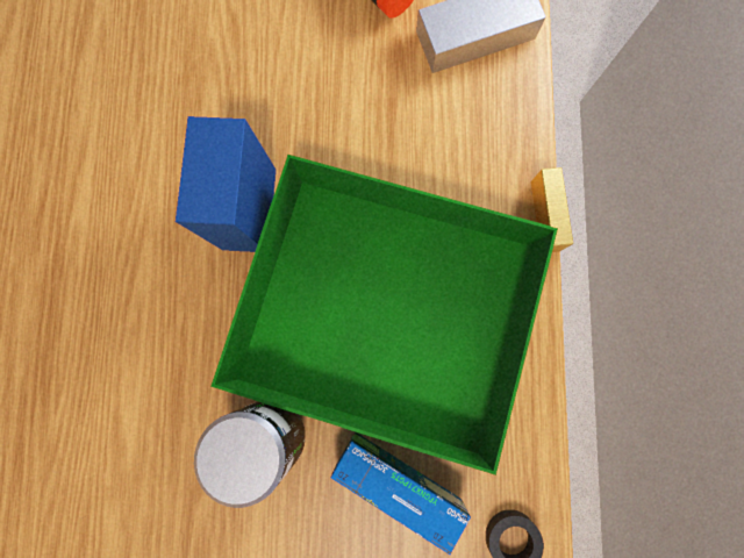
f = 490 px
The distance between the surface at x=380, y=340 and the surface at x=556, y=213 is 21.6 cm.
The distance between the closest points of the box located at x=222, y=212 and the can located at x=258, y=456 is 15.3 cm.
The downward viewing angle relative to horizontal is 82°.
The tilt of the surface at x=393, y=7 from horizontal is 90°.
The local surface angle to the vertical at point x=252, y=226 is 0°.
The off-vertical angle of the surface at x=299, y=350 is 90°.
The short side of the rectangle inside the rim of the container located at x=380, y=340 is 21.9 cm.
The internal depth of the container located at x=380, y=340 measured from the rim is 7.1 cm.
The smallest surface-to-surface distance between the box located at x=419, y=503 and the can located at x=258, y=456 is 3.6 cm.
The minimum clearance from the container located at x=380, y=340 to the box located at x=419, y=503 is 1.2 cm.
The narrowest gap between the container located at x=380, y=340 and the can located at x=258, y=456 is 0.5 cm.
